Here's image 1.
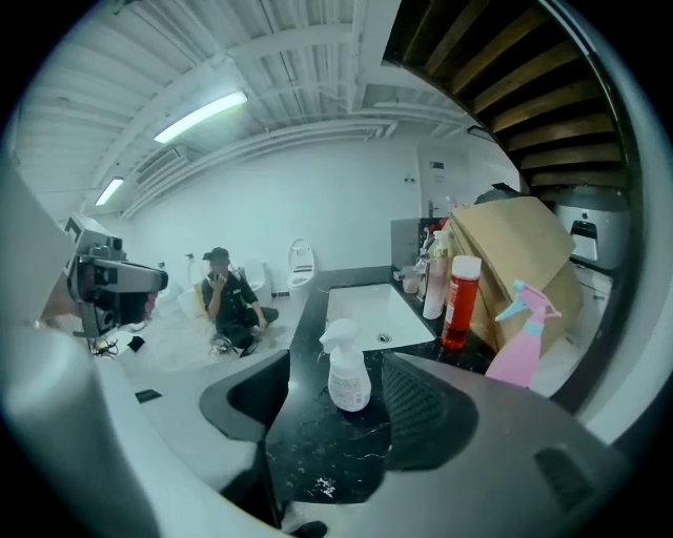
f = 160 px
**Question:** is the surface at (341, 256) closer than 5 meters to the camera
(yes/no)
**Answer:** Yes

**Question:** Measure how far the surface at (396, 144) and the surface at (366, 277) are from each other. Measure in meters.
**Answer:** My estimate is 2.73 meters.

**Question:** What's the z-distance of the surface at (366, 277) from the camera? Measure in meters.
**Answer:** Maybe 0.87 meters.

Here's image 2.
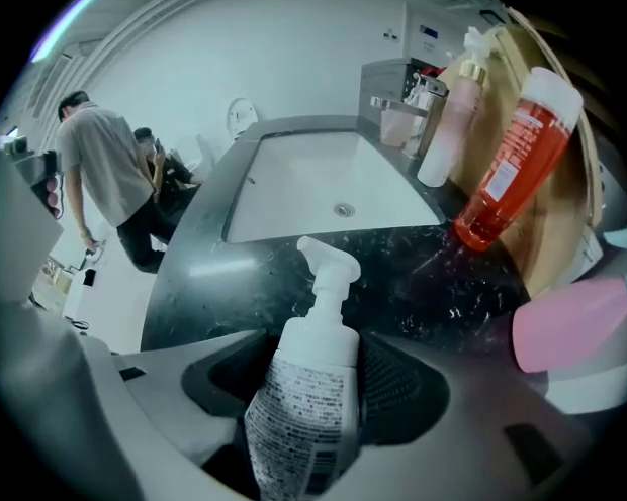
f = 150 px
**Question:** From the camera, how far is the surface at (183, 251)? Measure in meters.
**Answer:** Its depth is about 0.16 meters.

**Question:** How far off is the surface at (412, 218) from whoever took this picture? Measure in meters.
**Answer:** The camera is 0.22 meters from the surface at (412, 218).

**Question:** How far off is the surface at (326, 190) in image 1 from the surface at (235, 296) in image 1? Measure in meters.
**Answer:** About 2.04 meters.

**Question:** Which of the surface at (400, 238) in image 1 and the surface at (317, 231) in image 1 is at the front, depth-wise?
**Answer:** The surface at (400, 238) in image 1, I think.

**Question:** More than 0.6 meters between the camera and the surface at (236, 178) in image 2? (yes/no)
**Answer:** No

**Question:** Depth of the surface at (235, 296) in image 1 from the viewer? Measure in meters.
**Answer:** Roughly 1.47 meters from the viewpoint.

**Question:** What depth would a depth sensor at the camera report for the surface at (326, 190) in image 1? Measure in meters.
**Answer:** Maybe 2.40 meters.

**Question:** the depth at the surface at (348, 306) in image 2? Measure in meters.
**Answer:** Depth: 0.12 meters.

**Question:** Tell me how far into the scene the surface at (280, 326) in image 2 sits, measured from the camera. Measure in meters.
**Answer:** Estimated at 0.11 meters.

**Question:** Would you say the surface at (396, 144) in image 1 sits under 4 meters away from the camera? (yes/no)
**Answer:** Yes

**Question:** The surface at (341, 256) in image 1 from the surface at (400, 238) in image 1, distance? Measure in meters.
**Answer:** Looks like 1.60 meters.

